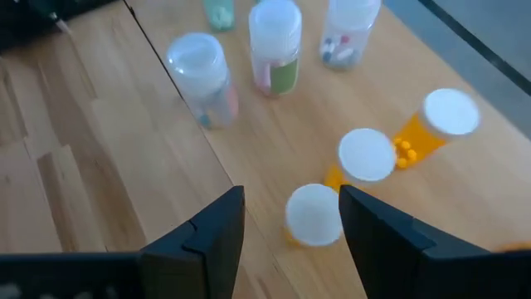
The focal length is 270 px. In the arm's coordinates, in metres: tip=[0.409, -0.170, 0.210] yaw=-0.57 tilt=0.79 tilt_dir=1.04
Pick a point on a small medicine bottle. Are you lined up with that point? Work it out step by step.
Small medicine bottle: at (275, 17)
Going straight down, the gripper lands at: (291, 223)
Gap right in the picture ≈ -0.008 m
Gap up in the picture ≈ 0.107 m
Picture right, in the arm's axes = (cos(yaw), sin(yaw)) = (cos(-0.57), sin(-0.57)) = (0.842, -0.540)
Picture up, in the arm's axes = (-sin(yaw), cos(yaw)) = (0.540, 0.842)
Move = gap right × picture right + gap up × picture up = -0.008 × (0.842, -0.540) + 0.107 × (0.540, 0.842) = (0.051, 0.094) m
Target = tip + move = (0.409, -0.170) + (0.051, 0.094) = (0.460, -0.076) m
Length of the move = √(0.051² + 0.094²) = 0.107 m
Lined up (within 0.02 m)? 0.107 ≥ 0.02, so no
